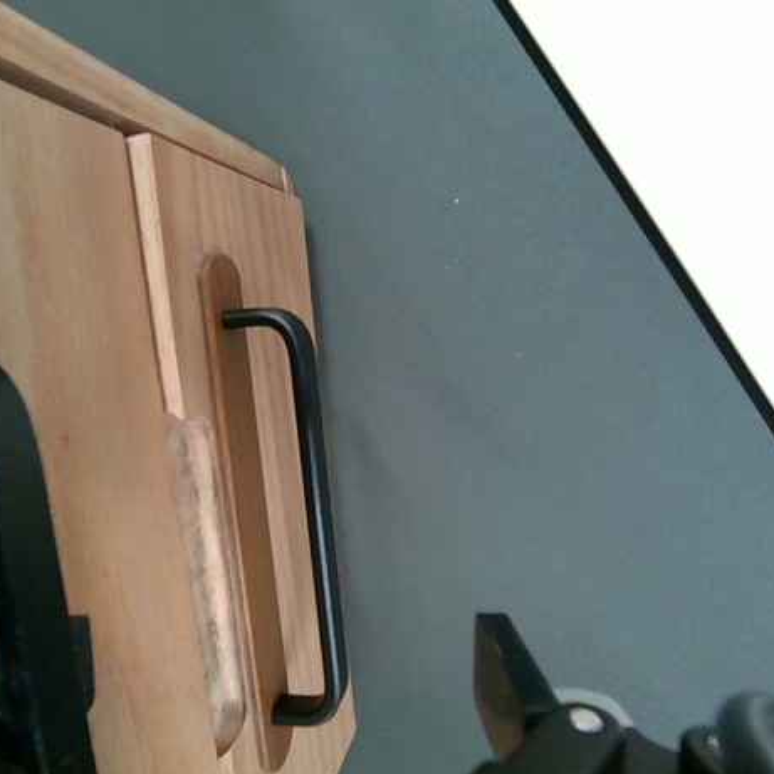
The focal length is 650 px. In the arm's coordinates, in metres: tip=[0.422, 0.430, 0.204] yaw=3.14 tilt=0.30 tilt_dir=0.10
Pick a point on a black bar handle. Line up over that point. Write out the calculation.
Black bar handle: at (294, 709)
Where the gripper would land: (420, 436)
Gap right in the image ≈ -0.032 m
Gap up in the image ≈ -0.089 m
Image right, in the arm's axes = (cos(yaw), sin(yaw)) = (cos(3.14), sin(3.14)) = (-1.000, 0.002)
Image up, in the arm's axes = (-sin(yaw), cos(yaw)) = (-0.002, -1.000)
Move = gap right × image right + gap up × image up = -0.032 × (-1.000, 0.002) + (-0.089) × (-0.002, -1.000) = (0.032, 0.089) m
New position = tip + move = (0.422, 0.430) + (0.032, 0.089) = (0.454, 0.519) m
Length of the move = √(0.032² + 0.089²) = 0.095 m
Lined up to begin with (within 0.02 m)? 0.095 ≥ 0.02, so no
